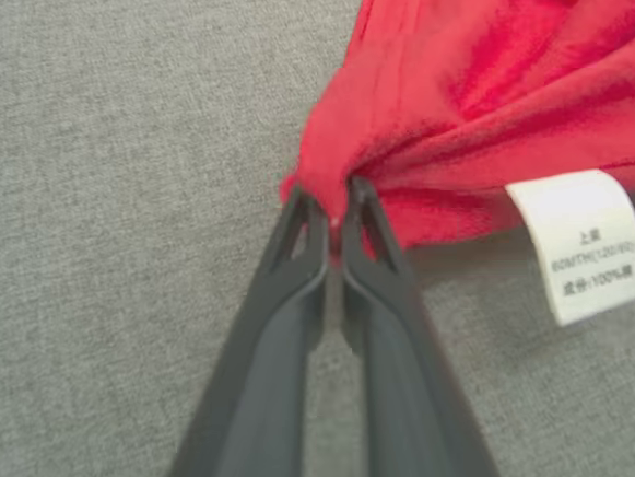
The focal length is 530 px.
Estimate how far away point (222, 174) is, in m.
0.15
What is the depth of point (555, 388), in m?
0.13
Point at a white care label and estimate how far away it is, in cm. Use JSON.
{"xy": [580, 244], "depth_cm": 11.3}
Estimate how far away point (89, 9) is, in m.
0.19
